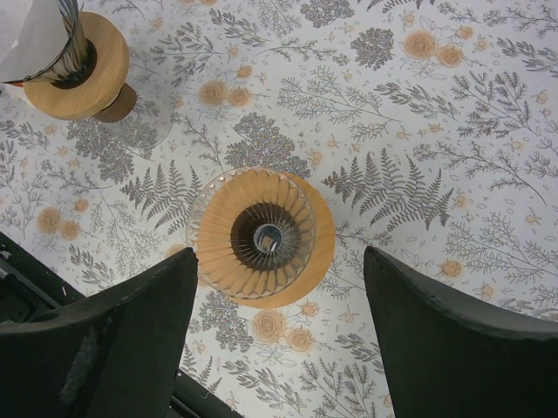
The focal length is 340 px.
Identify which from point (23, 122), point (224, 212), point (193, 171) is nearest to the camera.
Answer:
point (224, 212)

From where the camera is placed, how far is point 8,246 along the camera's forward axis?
0.509 m

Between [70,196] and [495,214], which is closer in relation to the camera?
[495,214]

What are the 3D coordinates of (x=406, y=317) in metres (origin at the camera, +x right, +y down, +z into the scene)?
(0.036, 0.030, 0.098)

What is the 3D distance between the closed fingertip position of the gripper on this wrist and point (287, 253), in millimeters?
141

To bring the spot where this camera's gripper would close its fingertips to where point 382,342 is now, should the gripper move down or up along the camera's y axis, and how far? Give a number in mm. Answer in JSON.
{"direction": "down", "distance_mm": 28}

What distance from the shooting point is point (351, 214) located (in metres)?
0.427

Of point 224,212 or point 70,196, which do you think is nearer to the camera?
point 224,212

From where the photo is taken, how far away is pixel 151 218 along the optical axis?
0.471 m

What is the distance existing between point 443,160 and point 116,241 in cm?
44.6

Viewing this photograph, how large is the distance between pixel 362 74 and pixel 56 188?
1.546 feet

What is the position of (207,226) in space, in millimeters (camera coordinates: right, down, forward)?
(-66, 12, 302)

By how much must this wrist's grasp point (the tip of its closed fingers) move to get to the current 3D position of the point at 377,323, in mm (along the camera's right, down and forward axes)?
(38, 23, -20)

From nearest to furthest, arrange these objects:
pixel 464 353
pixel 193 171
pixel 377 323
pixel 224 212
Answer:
1. pixel 464 353
2. pixel 377 323
3. pixel 224 212
4. pixel 193 171

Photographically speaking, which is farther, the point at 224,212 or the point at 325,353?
the point at 325,353

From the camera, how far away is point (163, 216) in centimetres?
46.8

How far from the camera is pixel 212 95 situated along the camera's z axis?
486mm

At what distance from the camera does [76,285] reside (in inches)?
18.65

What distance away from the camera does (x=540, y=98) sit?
16.22 inches

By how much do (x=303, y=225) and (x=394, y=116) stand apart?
9.34 inches

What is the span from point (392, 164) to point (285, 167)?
0.136m

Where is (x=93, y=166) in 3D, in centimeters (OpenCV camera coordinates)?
(-27.8, -6.8, 50.0)

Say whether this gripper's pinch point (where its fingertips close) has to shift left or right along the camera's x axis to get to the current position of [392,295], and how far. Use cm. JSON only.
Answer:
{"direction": "right", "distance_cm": 3.8}

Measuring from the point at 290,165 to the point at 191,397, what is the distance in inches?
12.67

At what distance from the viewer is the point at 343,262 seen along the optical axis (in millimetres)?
419

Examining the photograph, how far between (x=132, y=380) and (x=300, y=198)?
0.222m

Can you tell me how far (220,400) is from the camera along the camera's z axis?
0.420 metres
